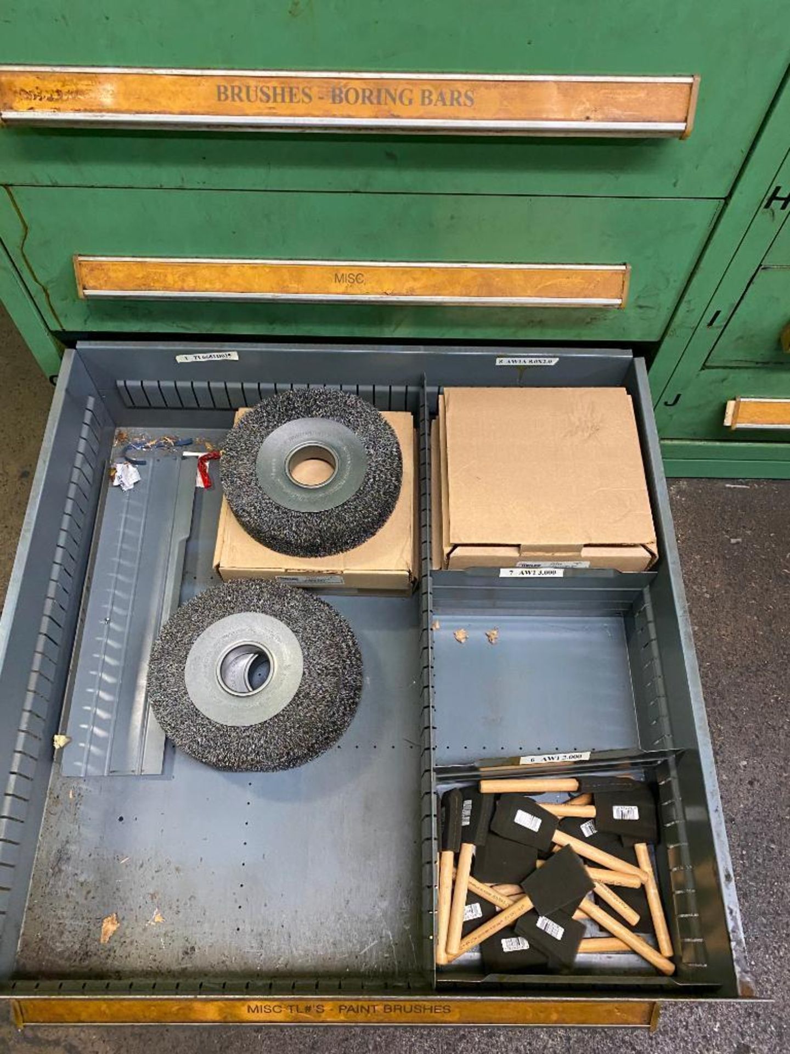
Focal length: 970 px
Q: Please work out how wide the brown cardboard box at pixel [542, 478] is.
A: 21.8 cm.
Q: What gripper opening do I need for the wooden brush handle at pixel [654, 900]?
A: 1.3 cm.
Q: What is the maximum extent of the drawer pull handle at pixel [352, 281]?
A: 54.2 cm.
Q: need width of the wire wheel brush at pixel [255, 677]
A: 20.7 cm.
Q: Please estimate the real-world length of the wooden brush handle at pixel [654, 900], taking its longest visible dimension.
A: 11.3 cm.
